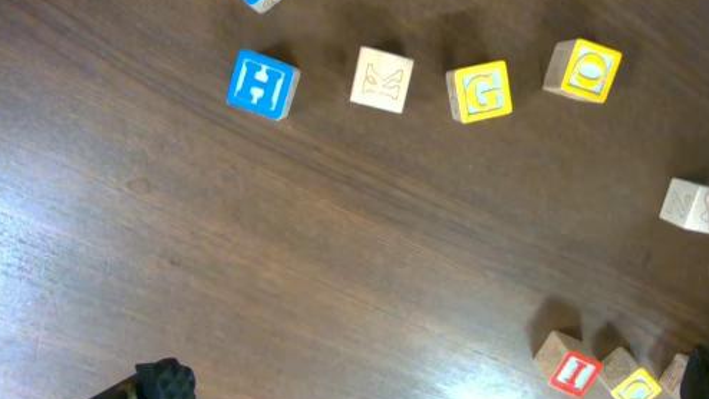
Operator: So how far away from us is the block at pixel <266, 79> in this picture? Answer in a sentence.
Robot: It's 0.252 m away.
Operator: How wide is the block at pixel <266, 79>, for grasping purposes? Tell me briefly.
Robot: Probably around 0.033 m.
